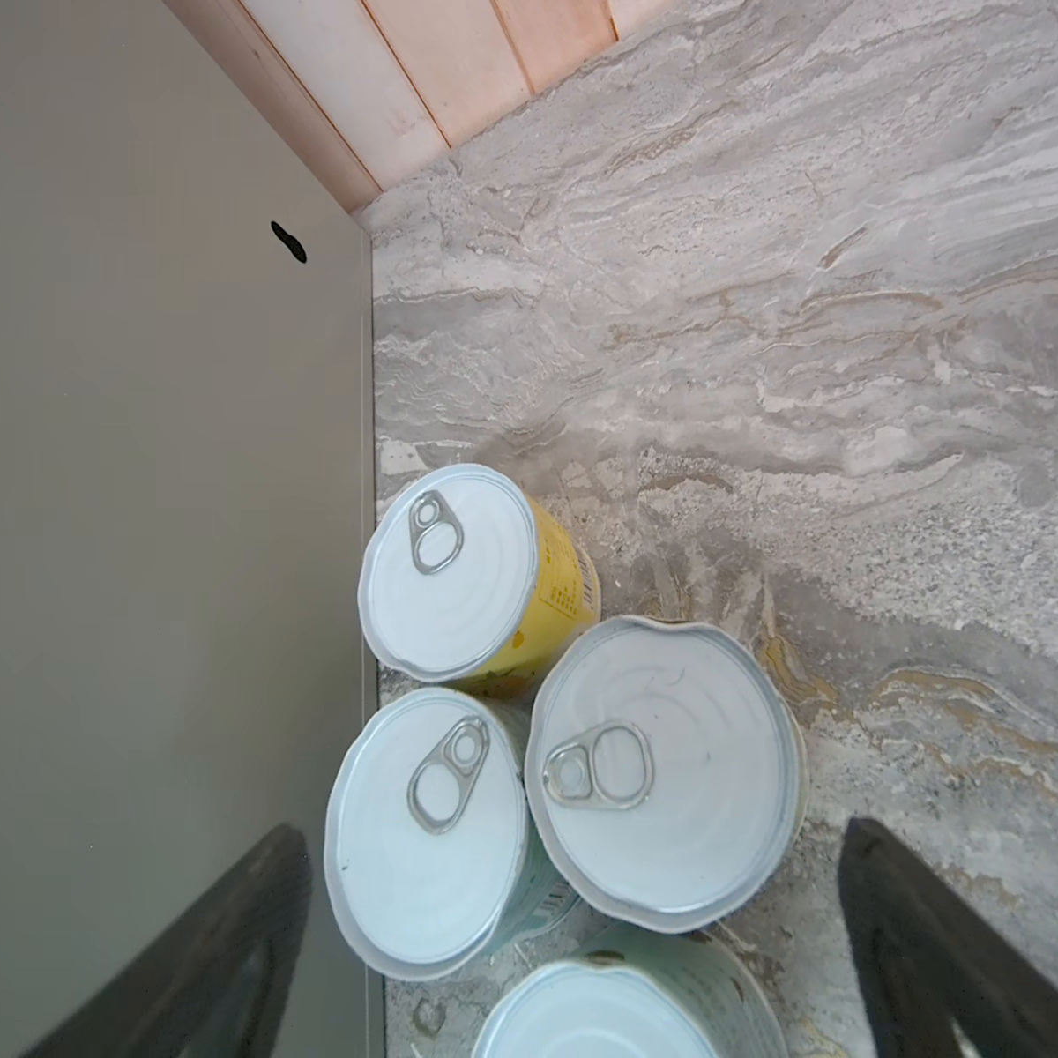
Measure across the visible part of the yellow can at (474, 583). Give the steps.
True size ≈ 7.2 cm
Opposite edges: (399, 671), (542, 506)
Apparent size = √((542 - 399)² + (671 - 506)²) = 218 px
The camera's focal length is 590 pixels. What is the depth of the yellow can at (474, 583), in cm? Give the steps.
Distance = focal length × true size / apparent size = 590 × 7.2 / 218 = 19.5 cm
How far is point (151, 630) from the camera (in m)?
0.185
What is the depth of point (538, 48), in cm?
40.7
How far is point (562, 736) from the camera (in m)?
0.173
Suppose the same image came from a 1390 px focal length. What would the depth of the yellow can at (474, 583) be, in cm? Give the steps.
Distance = focal length × true size / apparent size = 1390 × 7.2 / 218 = 45.9 cm
